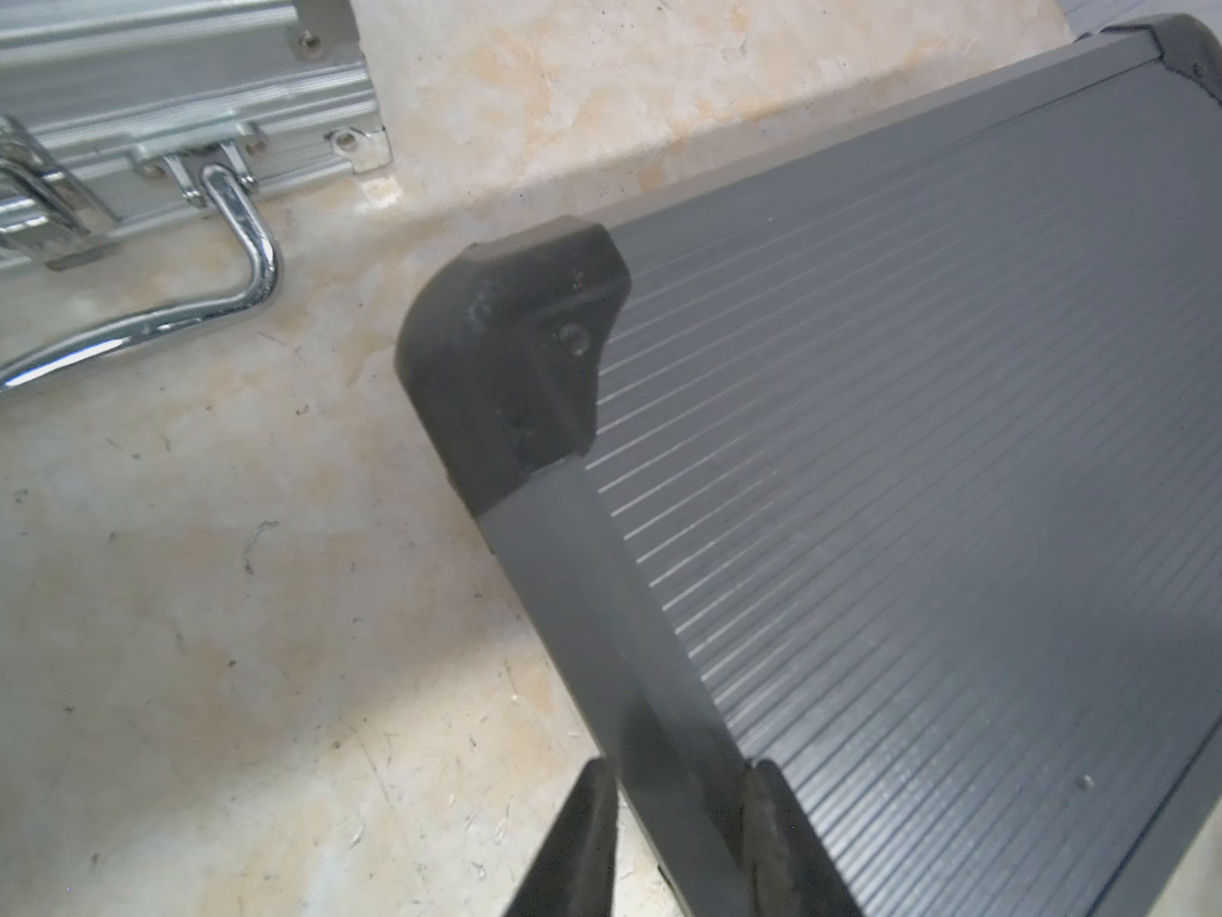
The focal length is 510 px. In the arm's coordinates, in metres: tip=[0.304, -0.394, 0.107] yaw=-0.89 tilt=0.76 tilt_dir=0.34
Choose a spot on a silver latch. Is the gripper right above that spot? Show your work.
Silver latch: at (53, 212)
Spot straight below the gripper: (654, 759)
Offset right in the image: about -0.150 m
Offset up in the image: about 0.124 m
Image right, in the arm's axes = (cos(yaw), sin(yaw)) = (cos(-0.89), sin(-0.89)) = (0.629, -0.777)
Image up, in the arm's axes = (-sin(yaw), cos(yaw)) = (0.777, 0.629)
Move = offset right * image right + offset up * image up = -0.150 * (0.629, -0.777) + 0.124 * (0.777, 0.629) = (0.002, 0.195) m
Goal = tip + move = (0.304, -0.394) + (0.002, 0.195) = (0.306, -0.199) m
Distance to move = sqrt(0.002^2 + 0.195^2) = 0.195 m
Lined up (within 0.02 m)? 0.195 >= 0.02, so no
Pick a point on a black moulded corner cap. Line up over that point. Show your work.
Black moulded corner cap: at (511, 319)
Spot straight below the gripper: (654, 759)
Offset right in the image: about -0.030 m
Offset up in the image: about 0.076 m
Image right, in the arm's axes = (cos(yaw), sin(yaw)) = (cos(-0.89), sin(-0.89)) = (0.629, -0.777)
Image up, in the arm's axes = (-sin(yaw), cos(yaw)) = (0.777, 0.629)
Move = offset right * image right + offset up * image up = -0.030 * (0.629, -0.777) + 0.076 * (0.777, 0.629) = (0.040, 0.071) m
Goal = tip + move = (0.304, -0.394) + (0.040, 0.071) = (0.344, -0.323) m
Distance to move = sqrt(0.040^2 + 0.071^2) = 0.081 m
Lined up before the move (within 0.02 m)? 0.081 >= 0.02, so no
